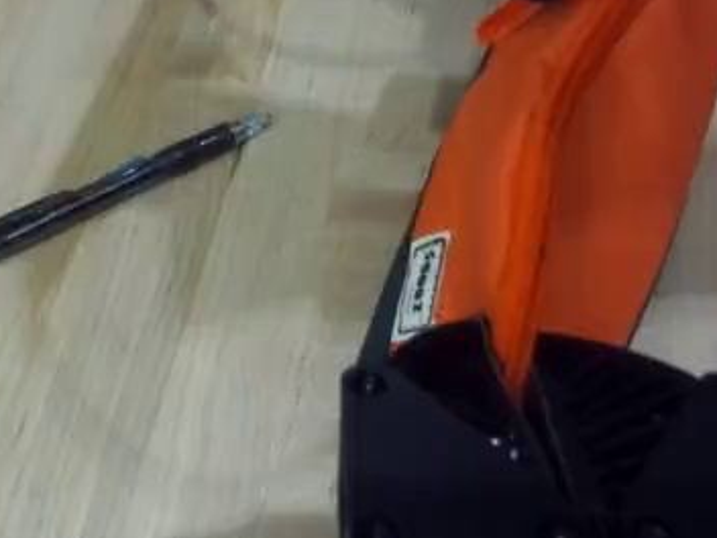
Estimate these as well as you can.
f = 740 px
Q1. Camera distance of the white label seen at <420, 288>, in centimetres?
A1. Approximately 22.4 cm.

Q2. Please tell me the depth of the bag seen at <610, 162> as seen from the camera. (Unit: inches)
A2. Approximately 8.7 in.

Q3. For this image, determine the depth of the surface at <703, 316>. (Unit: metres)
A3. Approximately 0.281 m.

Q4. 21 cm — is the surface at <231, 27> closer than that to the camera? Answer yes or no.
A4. No.

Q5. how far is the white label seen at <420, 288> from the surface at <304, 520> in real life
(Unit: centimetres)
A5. Approximately 9.5 cm.

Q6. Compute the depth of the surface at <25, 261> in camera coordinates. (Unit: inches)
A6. Approximately 12.0 in.

